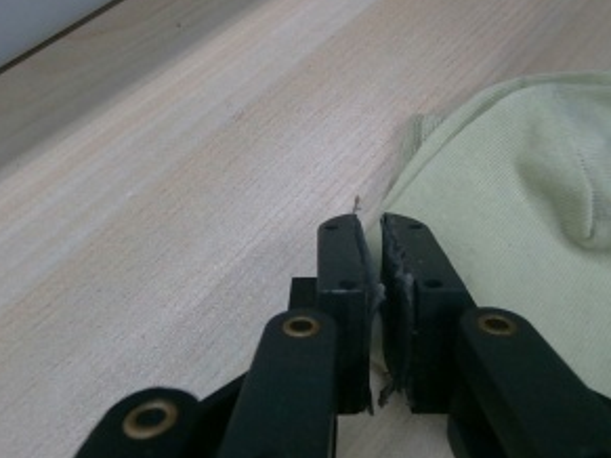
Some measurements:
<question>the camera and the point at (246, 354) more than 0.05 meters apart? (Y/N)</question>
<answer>Y.</answer>
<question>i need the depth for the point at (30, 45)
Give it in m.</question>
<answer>0.140 meters.</answer>
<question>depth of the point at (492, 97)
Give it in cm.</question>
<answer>12.3 centimeters.</answer>
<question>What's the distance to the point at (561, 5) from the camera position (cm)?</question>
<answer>15.5 centimeters.</answer>
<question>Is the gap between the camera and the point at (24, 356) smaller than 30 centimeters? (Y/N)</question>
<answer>Y.</answer>
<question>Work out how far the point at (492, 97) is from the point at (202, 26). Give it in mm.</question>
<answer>95 millimeters.</answer>
